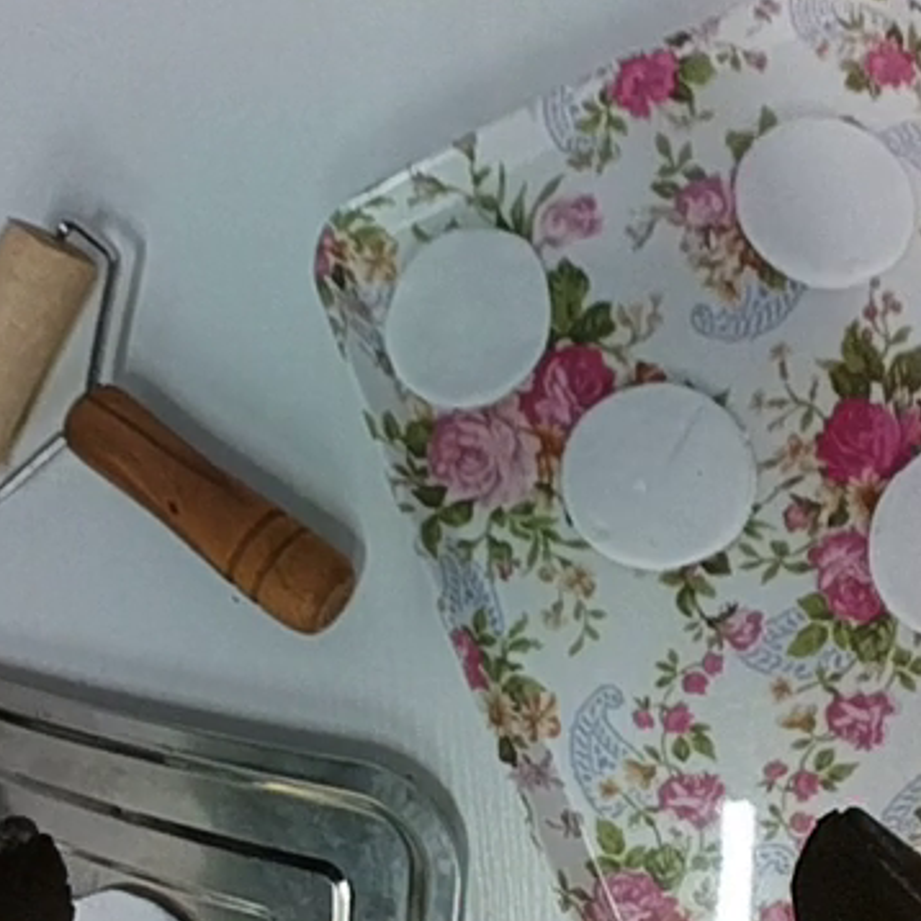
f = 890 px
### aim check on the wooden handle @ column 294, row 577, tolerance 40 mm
no

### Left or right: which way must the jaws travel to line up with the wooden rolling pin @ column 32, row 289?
left

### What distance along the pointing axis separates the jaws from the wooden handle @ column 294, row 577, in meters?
0.148

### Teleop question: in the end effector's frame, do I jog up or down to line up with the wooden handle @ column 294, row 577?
down

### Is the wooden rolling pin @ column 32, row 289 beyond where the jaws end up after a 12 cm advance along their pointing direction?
yes

